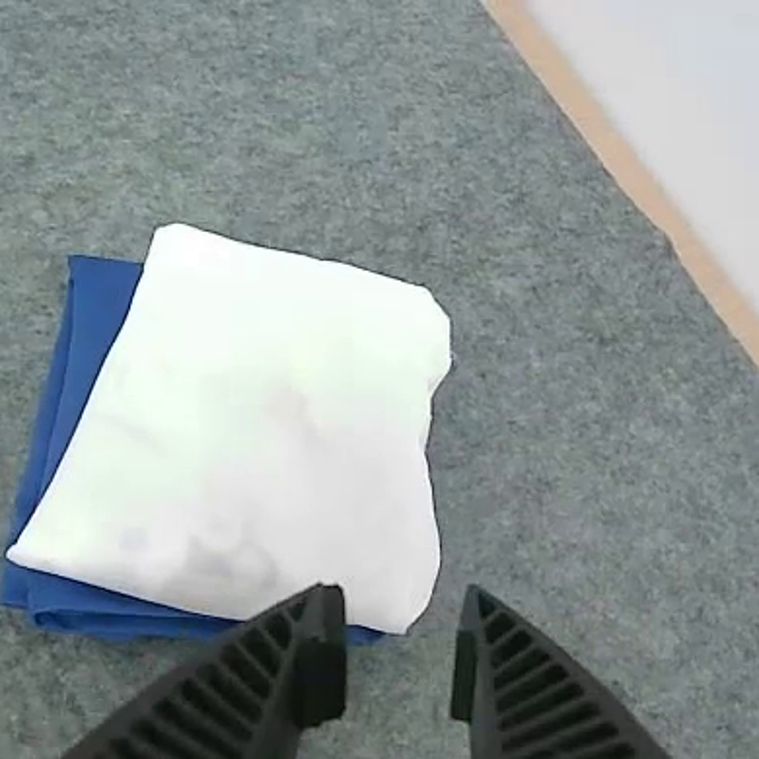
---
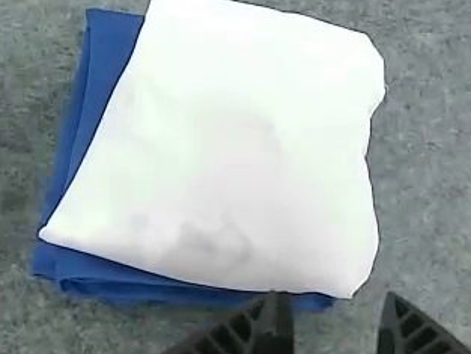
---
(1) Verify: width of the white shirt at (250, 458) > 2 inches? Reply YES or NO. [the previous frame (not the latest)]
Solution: YES
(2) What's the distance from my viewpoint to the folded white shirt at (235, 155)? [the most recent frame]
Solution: Roughly 11.7 inches from the viewpoint.
